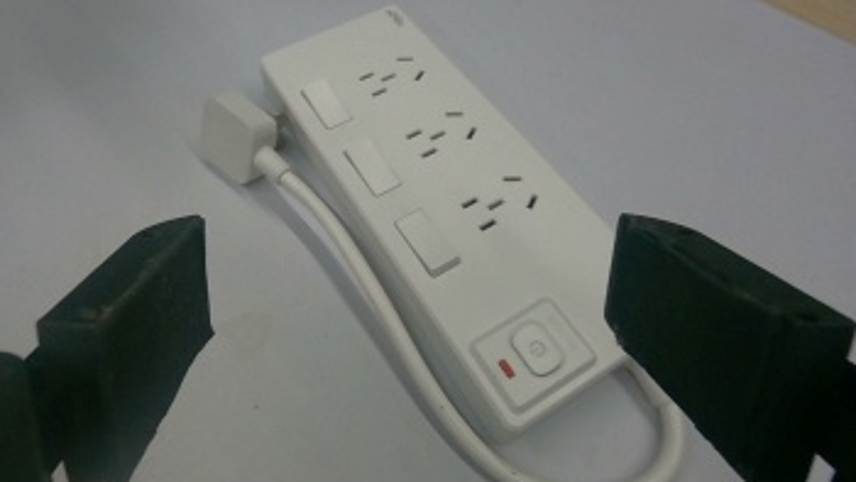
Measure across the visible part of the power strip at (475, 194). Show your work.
True size ≈ 8.9 cm
Edges: (369, 258), (539, 157)
Apparent size = sqrt((539 - 369)^2 + (258 - 157)^2) = 198 px
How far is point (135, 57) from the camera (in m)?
0.313
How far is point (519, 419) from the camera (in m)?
0.179
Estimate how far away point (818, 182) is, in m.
0.254
